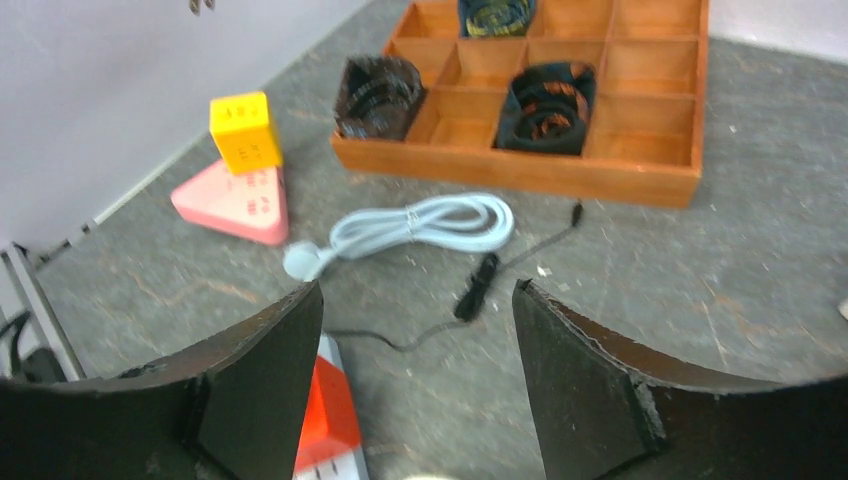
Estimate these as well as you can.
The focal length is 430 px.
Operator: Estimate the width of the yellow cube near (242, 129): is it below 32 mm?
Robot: Nope
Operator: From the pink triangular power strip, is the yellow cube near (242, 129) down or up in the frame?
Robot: Up
